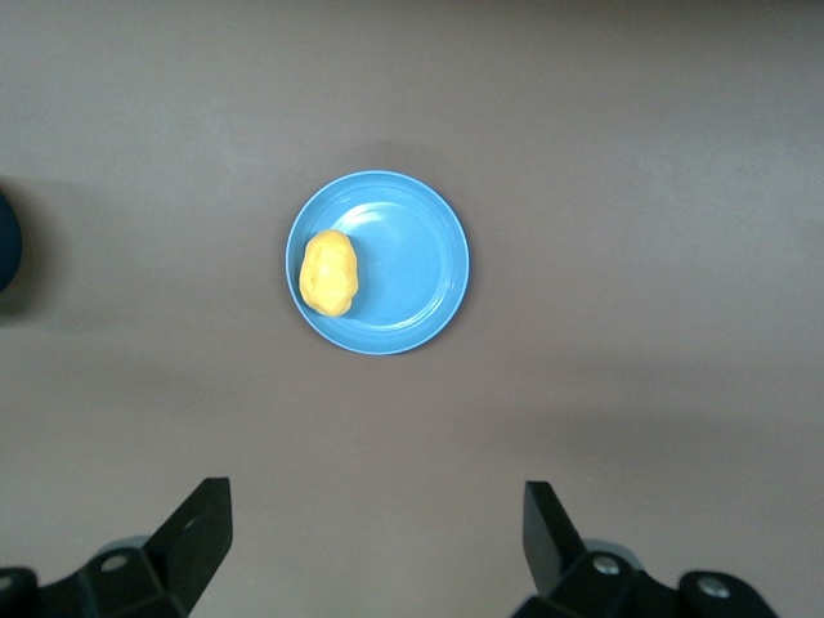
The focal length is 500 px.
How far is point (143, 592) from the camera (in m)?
0.097
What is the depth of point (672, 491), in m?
0.588
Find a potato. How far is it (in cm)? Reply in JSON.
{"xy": [328, 272], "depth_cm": 50.8}
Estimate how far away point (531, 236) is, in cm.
54.8
